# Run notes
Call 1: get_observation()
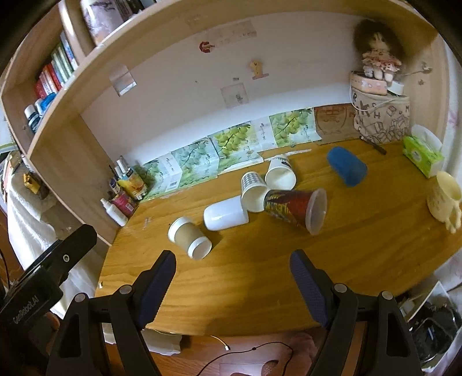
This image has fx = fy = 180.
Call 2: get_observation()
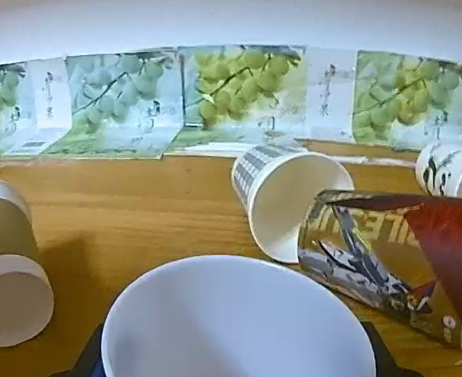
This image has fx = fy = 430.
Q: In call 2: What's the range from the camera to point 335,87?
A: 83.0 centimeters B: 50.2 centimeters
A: B
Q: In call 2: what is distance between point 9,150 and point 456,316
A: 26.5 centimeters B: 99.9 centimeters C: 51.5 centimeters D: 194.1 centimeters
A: C
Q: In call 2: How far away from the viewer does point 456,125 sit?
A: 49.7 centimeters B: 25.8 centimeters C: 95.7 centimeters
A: A
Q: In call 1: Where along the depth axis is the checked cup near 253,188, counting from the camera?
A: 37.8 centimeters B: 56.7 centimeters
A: A
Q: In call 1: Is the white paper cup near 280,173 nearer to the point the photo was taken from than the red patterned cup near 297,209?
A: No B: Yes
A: A
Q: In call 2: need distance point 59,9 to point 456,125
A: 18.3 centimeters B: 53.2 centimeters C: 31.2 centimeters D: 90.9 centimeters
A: B
